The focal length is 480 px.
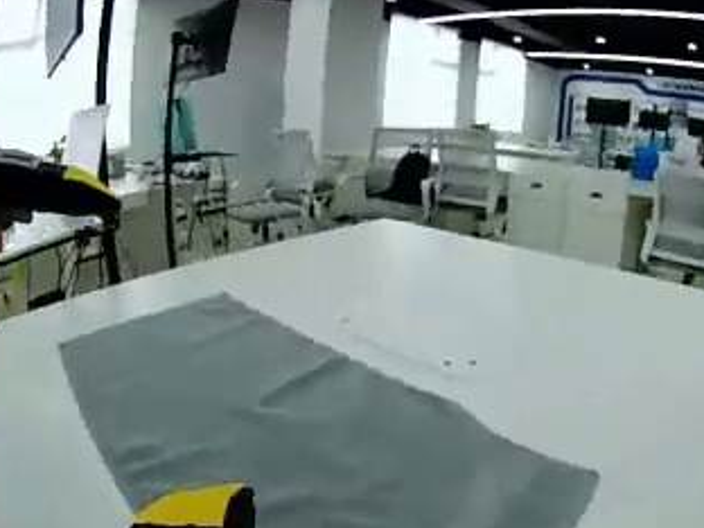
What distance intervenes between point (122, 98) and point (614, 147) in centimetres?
584.1

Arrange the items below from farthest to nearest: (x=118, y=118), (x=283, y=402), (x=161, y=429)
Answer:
(x=118, y=118), (x=283, y=402), (x=161, y=429)

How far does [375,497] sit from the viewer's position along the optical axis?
0.39m

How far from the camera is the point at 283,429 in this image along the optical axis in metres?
0.49

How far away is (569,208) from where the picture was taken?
264.7 cm

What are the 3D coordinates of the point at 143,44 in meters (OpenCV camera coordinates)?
(-2.333, -2.205, 4.289)

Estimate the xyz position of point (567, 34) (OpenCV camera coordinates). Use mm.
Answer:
(2704, -3194, 5509)

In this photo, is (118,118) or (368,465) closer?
(368,465)

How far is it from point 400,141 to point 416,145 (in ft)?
0.69

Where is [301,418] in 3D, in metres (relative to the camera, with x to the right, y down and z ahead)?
(-0.063, 0.167, 0.512)

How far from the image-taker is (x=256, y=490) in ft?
1.33

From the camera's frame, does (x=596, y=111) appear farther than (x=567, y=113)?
No

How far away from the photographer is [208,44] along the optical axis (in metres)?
1.99

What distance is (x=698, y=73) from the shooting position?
15.554ft

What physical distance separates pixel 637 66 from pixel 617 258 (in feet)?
14.22

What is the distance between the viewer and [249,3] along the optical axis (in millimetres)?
4826

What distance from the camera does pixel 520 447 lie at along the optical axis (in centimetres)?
43.5

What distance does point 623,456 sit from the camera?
395mm

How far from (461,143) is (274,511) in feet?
9.92

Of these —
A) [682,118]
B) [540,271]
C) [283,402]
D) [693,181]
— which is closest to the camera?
[283,402]

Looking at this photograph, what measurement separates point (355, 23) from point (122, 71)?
96.80 inches

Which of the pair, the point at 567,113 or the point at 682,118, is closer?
the point at 682,118

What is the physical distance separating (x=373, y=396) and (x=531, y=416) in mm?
184
